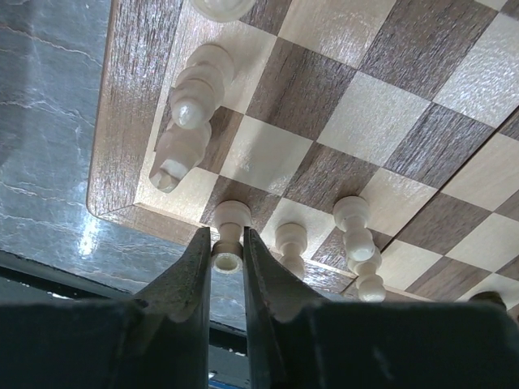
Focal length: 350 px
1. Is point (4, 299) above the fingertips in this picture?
no
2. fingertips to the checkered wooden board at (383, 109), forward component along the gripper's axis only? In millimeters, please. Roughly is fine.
24
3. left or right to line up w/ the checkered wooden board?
right
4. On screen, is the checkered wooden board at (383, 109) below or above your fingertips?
above
